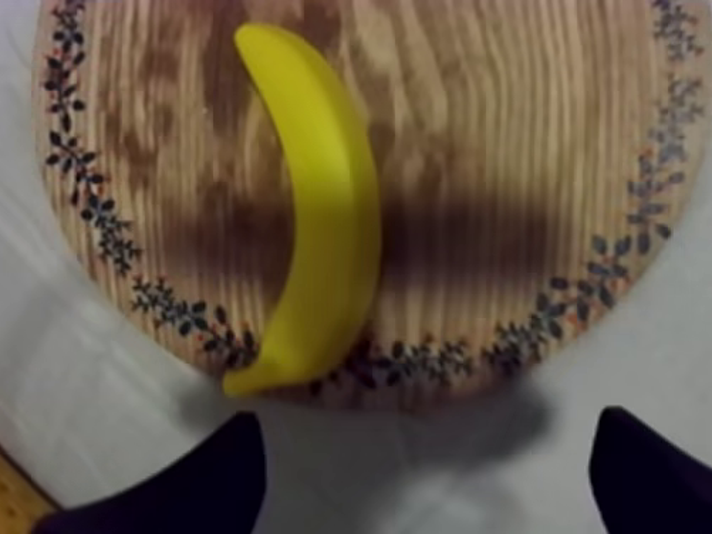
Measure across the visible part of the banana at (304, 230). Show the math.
True span ≈ 14.1 cm
Opposite edges: (300, 383), (311, 45)
Span in pixels = √((311 - 300)² + (383 - 45)²) = 338 px
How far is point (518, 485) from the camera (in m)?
0.261
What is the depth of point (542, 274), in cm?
22.9
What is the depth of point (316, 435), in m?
0.257
